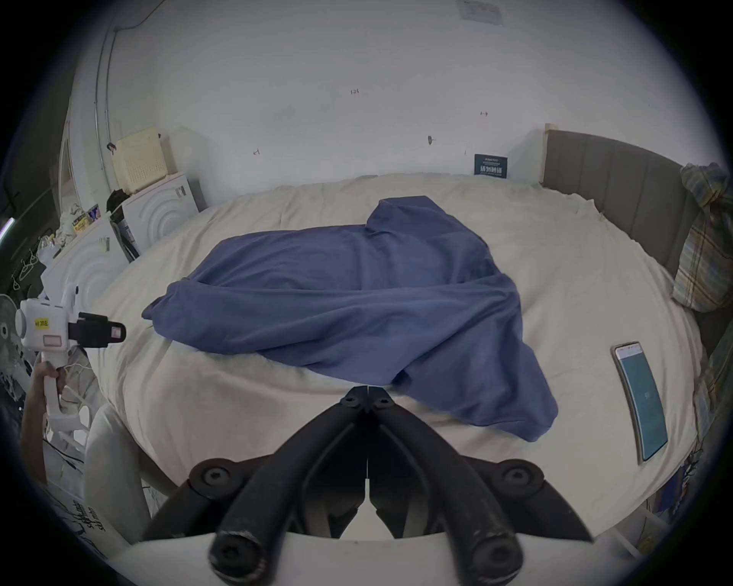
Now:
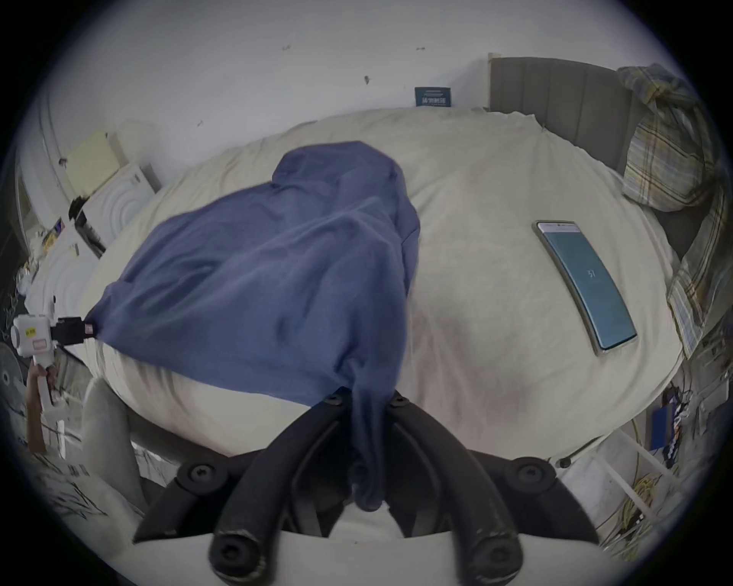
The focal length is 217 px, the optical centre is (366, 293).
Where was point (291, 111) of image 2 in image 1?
[350, 160]
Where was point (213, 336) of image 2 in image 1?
hidden
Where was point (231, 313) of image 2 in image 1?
hidden
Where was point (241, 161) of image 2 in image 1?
[301, 207]
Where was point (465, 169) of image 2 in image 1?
[556, 280]
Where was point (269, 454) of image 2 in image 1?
on the gripper
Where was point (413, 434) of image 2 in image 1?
on the gripper
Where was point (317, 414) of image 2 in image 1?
on the gripper
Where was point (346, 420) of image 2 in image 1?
on the gripper
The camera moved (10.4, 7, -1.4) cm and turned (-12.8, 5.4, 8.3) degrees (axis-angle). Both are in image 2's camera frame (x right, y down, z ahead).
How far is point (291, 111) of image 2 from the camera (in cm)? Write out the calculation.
Match in image 1: (350, 160)
Lens distortion: too large to triangulate
Depth: about 80.3 cm
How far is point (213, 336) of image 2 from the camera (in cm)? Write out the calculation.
Match in image 1: hidden, so can't triangulate
Depth: about 17.2 cm
